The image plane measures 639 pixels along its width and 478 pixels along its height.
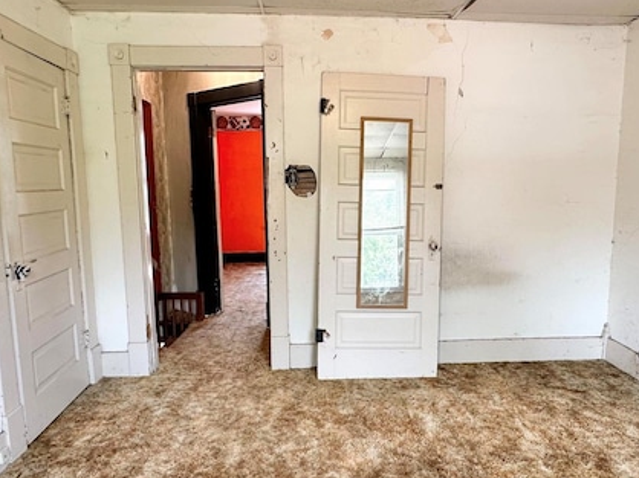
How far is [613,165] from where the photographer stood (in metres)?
3.21

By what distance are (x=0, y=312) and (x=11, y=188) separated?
1.98 feet

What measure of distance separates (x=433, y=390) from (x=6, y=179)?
264 centimetres

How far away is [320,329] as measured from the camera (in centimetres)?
315

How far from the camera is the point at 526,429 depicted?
7.93 feet

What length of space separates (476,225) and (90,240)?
104 inches

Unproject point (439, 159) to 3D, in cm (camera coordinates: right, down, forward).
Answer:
(82, -54, 308)

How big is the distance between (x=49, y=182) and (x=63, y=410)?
132cm

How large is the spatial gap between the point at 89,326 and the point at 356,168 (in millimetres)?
2049

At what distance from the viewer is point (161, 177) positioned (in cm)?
461

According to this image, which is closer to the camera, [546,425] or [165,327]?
[546,425]

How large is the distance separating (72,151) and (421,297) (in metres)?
2.42

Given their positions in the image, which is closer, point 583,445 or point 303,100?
point 583,445

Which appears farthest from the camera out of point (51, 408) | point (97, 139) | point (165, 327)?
point (165, 327)

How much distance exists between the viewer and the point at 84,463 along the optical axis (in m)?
2.28

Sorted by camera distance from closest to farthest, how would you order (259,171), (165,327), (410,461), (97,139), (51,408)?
(410,461), (51,408), (97,139), (165,327), (259,171)

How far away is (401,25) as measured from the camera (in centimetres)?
307

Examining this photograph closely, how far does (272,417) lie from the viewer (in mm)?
2652

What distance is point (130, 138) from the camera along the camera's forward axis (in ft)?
10.2

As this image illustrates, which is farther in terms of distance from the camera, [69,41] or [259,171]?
[259,171]

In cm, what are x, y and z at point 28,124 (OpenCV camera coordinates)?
(-151, -59, 255)

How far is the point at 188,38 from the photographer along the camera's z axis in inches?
121

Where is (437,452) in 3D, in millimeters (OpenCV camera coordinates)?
(599, 1074, 2239)
